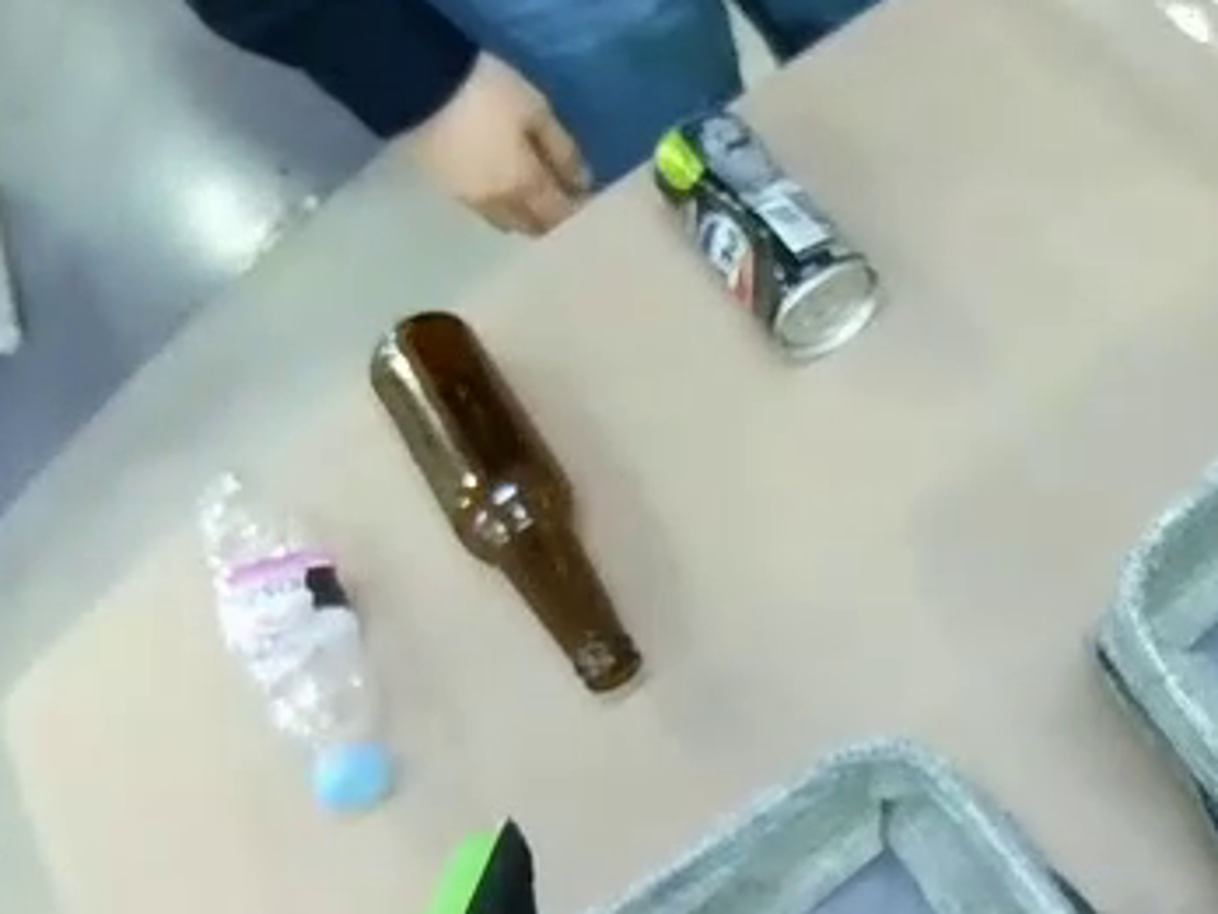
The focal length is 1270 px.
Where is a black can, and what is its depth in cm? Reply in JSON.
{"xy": [768, 239], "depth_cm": 51.5}
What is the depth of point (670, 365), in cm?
56.8
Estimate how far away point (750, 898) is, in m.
0.443
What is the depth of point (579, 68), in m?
0.716
